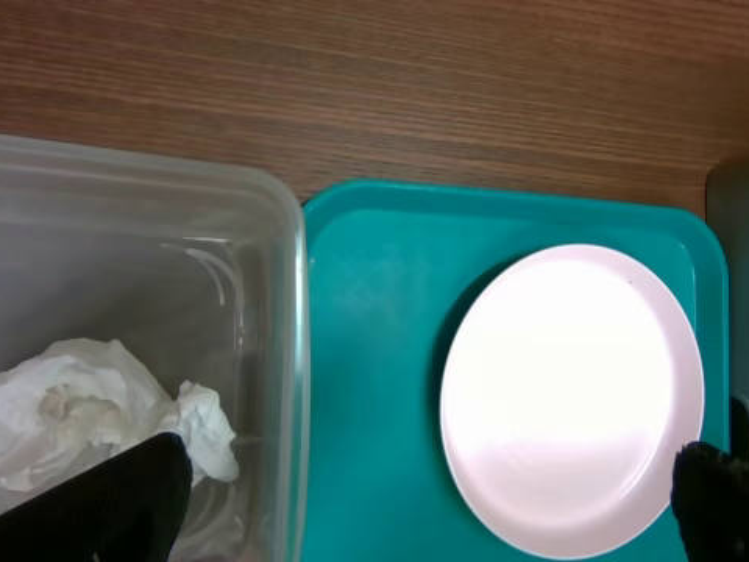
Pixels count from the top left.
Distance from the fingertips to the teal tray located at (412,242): 21.0 centimeters.
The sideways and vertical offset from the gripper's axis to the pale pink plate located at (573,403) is 9.0 centimeters to the right and 14.0 centimeters down.
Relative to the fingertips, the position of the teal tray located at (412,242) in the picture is higher.
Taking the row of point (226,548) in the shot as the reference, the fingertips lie above it.
